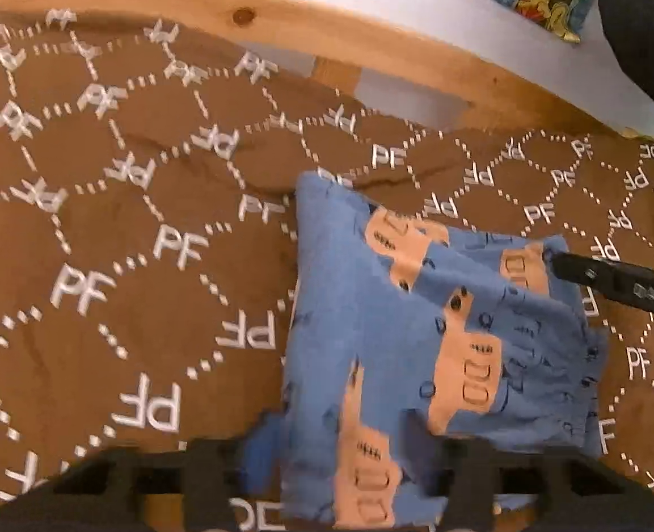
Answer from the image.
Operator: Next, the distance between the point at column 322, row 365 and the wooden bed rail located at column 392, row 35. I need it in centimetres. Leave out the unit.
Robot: 36.2
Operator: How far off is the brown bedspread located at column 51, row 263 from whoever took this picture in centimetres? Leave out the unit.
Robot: 19.7
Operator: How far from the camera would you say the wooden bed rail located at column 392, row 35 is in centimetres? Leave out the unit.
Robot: 39.1
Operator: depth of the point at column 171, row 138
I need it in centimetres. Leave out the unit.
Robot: 29.2
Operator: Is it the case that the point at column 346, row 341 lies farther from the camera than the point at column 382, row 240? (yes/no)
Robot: No.
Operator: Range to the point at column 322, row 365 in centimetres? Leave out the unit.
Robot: 18.3
